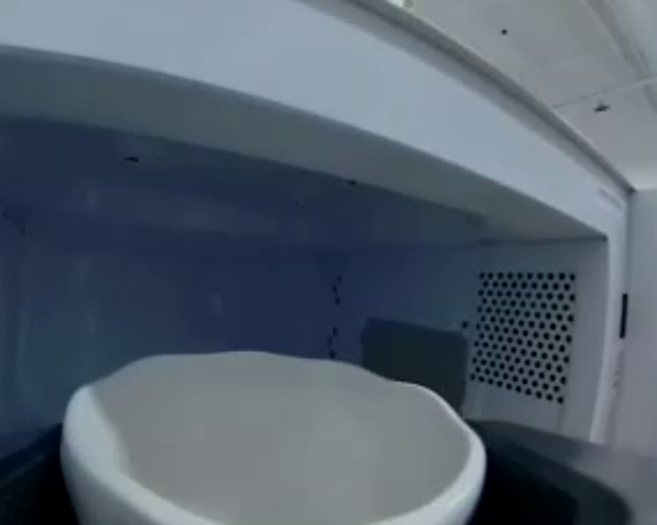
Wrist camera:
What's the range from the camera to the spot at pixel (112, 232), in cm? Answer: Close to 26cm.
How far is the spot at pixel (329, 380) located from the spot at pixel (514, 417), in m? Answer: About 0.13m apart.
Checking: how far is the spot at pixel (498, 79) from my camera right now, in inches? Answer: Close to 4in.
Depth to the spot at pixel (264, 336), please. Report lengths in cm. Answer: Estimated at 33cm.
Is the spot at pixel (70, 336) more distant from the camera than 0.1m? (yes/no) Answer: Yes
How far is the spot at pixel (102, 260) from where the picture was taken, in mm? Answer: I'd estimate 254mm.
